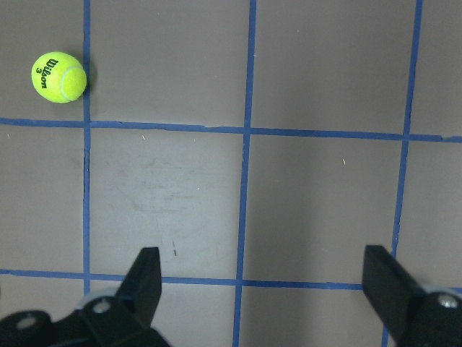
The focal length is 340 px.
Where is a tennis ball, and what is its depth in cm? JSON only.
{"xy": [58, 75], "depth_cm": 43.9}
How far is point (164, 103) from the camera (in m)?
0.50
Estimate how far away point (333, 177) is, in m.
0.51
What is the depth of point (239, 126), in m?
0.51
